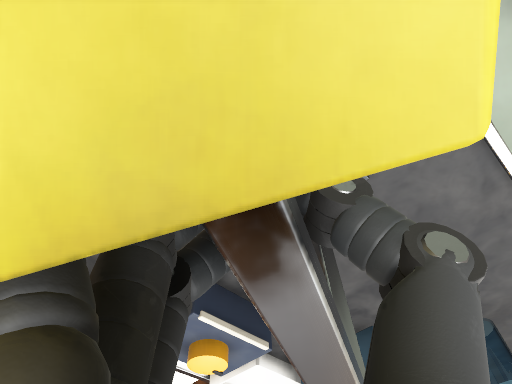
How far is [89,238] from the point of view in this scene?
35 mm

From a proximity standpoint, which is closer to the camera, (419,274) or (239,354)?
(419,274)

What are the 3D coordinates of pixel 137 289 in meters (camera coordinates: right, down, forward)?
(-0.026, 0.021, 0.074)

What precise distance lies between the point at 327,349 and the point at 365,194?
2.29 inches

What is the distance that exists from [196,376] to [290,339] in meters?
0.608

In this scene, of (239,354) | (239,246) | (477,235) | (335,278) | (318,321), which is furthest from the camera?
(239,354)

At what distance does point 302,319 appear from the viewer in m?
0.110

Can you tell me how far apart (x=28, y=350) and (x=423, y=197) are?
1.351 feet

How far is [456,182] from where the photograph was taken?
37.7 centimetres

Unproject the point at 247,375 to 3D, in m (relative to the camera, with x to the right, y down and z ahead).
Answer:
(-0.016, 0.348, 0.651)

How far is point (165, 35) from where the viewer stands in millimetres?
23

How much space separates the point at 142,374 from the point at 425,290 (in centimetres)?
6.3

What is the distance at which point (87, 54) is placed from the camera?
0.93 inches

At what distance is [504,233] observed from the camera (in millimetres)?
431

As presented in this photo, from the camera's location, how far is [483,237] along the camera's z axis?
434 millimetres

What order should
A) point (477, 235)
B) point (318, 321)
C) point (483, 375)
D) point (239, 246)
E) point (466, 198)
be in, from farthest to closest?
point (477, 235) → point (466, 198) → point (318, 321) → point (239, 246) → point (483, 375)

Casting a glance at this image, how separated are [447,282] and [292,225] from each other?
38mm

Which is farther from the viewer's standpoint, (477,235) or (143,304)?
(477,235)

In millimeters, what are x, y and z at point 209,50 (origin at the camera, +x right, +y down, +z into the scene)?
(-3, -10, 24)

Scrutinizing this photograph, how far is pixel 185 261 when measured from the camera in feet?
0.361

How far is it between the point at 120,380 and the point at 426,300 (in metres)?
0.065

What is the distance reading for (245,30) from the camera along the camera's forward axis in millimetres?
23
